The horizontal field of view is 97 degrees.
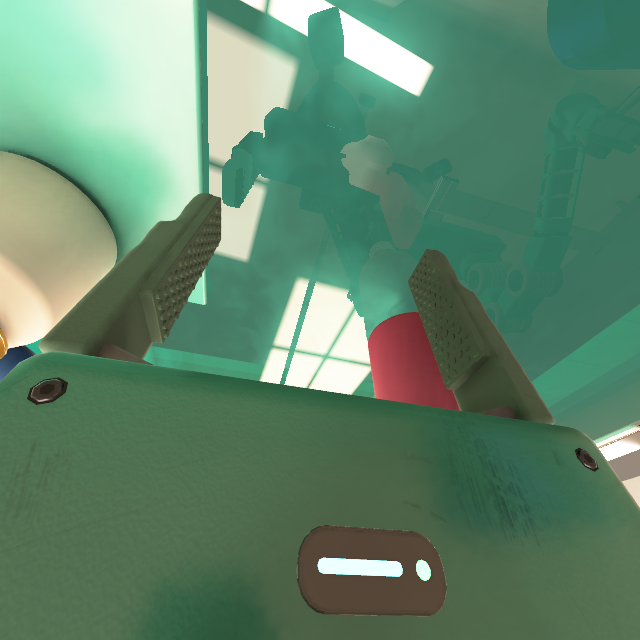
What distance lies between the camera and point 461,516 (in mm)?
41

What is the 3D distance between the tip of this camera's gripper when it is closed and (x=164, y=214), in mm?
85

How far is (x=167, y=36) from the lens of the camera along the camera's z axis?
0.328ft

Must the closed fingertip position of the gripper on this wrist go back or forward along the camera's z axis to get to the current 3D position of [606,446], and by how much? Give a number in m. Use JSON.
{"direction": "forward", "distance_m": 0.194}

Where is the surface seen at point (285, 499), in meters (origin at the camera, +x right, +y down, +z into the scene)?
(-0.005, 0.024, 0.037)

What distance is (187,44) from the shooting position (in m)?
0.101

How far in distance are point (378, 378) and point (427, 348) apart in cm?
3.6

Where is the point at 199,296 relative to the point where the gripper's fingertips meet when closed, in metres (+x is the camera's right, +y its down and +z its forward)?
(-0.082, 0.023, 0.042)

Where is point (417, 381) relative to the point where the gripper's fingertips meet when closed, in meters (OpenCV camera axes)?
(0.052, 0.073, 0.014)

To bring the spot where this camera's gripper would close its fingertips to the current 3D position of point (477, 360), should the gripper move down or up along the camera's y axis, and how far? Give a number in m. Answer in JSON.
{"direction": "down", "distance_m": 0.052}

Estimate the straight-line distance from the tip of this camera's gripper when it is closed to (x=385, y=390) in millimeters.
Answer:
93

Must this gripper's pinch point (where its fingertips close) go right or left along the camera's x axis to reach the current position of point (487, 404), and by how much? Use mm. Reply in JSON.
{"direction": "right", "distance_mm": 52}

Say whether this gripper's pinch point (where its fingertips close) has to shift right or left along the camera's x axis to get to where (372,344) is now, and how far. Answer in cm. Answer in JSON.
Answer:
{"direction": "right", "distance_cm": 3.6}

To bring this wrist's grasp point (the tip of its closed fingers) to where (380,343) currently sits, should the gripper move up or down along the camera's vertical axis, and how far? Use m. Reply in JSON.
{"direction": "down", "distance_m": 0.055}

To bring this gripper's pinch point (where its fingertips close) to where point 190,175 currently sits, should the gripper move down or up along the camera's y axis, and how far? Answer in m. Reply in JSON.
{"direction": "up", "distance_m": 0.030}

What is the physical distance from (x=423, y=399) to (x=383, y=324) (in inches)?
2.55

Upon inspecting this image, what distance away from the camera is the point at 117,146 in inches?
4.89

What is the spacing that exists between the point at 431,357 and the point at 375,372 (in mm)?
38

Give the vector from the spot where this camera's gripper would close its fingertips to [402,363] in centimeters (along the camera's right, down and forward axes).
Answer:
(4.7, 6.5, 2.6)

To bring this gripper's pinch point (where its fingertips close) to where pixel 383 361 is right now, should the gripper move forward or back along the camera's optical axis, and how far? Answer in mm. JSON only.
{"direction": "forward", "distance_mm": 38}
